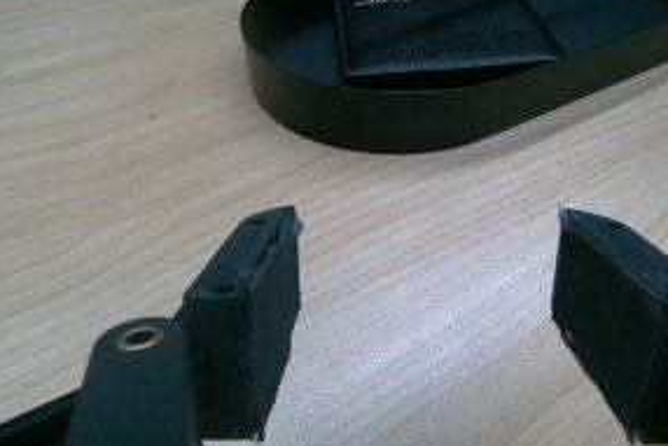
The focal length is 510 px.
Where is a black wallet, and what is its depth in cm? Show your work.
Pixel: (456, 36)
Edges: (343, 49), (545, 27)
Span in pixels = √((545 - 343)² + (49 - 27)²) = 203 px
Real span ≈ 10.7 cm
Distance = focal length · real span / span in pixels = 510 · 10.7 / 203 = 26.9 cm
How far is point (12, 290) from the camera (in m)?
0.169
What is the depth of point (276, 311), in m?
0.087
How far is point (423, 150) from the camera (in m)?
0.225
